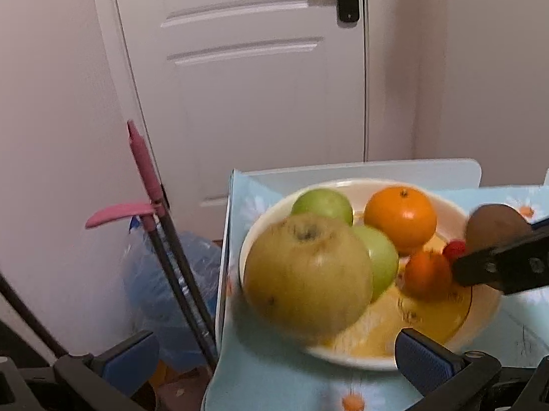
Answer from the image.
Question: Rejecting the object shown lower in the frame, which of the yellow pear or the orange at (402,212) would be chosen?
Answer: the orange

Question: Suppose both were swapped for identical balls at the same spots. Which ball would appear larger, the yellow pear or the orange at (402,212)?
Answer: the yellow pear

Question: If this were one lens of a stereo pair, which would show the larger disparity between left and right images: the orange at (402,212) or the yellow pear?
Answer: the yellow pear

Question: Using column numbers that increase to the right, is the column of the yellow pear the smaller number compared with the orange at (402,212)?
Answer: yes

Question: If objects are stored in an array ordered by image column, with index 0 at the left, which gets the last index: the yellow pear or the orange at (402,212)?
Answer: the orange

